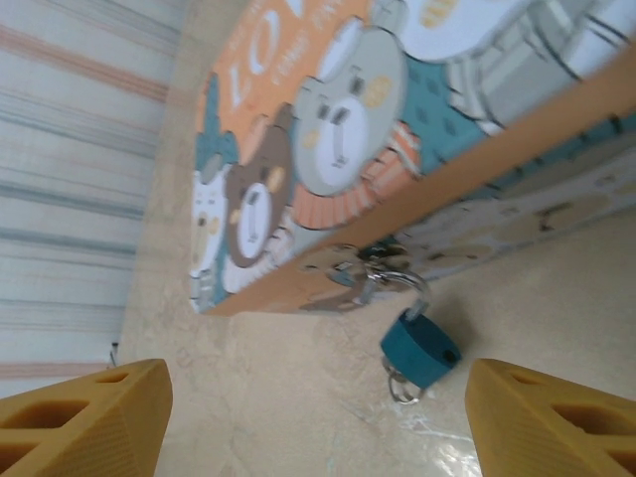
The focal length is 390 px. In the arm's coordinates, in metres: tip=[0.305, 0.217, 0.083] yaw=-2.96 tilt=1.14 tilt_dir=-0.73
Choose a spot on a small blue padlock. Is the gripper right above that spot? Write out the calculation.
Small blue padlock: at (419, 348)
Going straight down, the gripper lands at: (484, 375)
Offset right in the image ≈ -0.010 m
Offset up in the image ≈ 0.009 m
Image right, in the arm's axes = (cos(yaw), sin(yaw)) = (cos(-2.96), sin(-2.96)) = (-0.984, -0.181)
Image up, in the arm's axes = (-sin(yaw), cos(yaw)) = (0.181, -0.984)
Move = offset right · image right + offset up · image up = -0.010 · (-0.984, -0.181) + 0.009 · (0.181, -0.984) = (0.011, -0.007) m
Goal = tip + move = (0.305, 0.217) + (0.011, -0.007) = (0.316, 0.210) m
Distance to move = √(0.011² + (-0.007)²) = 0.013 m
Lined up (within 0.02 m)? 0.013 < 0.02, so yes
